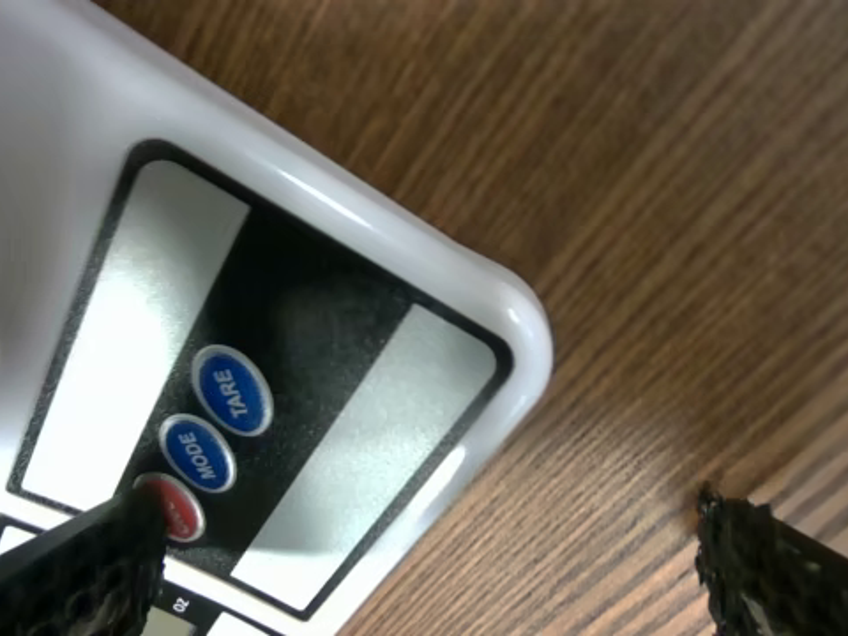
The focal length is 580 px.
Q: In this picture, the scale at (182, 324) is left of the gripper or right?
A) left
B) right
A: A
